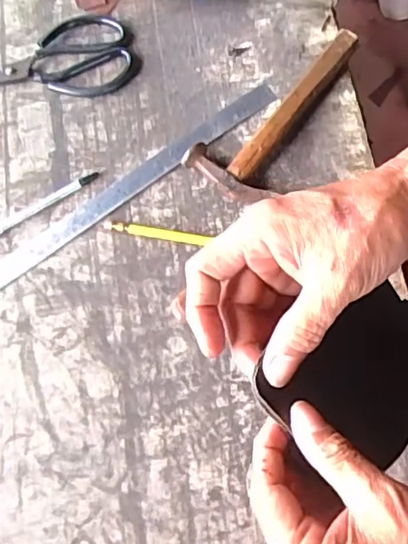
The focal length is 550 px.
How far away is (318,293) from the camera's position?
26.0 cm

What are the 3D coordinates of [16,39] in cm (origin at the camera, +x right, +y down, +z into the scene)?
(-21.8, -28.1, 67.1)

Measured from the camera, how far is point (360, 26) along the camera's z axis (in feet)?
5.252

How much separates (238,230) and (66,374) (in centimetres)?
33.9

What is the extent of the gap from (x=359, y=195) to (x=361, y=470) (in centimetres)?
12.8

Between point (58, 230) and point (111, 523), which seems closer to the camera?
point (111, 523)

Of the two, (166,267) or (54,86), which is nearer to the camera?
(166,267)

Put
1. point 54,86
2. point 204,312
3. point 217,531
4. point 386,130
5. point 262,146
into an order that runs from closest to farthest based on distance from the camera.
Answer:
point 204,312 < point 217,531 < point 262,146 < point 54,86 < point 386,130

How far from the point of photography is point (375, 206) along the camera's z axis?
25.6 cm

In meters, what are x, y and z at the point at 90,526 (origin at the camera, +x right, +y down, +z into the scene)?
(-0.094, 0.219, 0.524)

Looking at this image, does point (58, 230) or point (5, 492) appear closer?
point (5, 492)

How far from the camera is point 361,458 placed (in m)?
0.253

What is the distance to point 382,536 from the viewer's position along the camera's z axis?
9.04 inches

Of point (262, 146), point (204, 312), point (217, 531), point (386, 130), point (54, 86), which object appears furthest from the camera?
point (386, 130)

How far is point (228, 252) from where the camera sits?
0.275 metres

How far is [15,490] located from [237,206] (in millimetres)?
332

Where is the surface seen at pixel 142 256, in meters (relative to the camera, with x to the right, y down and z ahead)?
(-0.059, -0.020, 0.578)

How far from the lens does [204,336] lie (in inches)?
11.07

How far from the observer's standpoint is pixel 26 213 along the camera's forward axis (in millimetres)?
607

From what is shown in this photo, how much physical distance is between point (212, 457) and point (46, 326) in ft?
0.674

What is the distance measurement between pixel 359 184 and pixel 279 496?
151mm

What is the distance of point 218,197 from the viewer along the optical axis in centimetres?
58.2

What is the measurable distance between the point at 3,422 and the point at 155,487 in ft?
0.509
